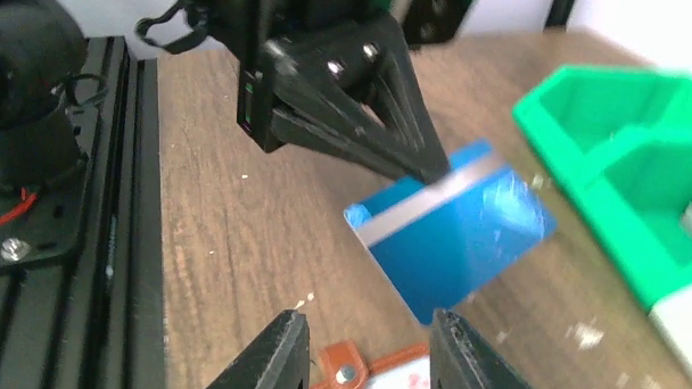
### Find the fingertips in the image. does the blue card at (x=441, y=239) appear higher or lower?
higher

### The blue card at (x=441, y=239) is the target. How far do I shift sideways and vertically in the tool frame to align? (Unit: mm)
right by 29 mm and down by 27 mm

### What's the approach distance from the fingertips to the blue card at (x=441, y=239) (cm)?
8.0 cm

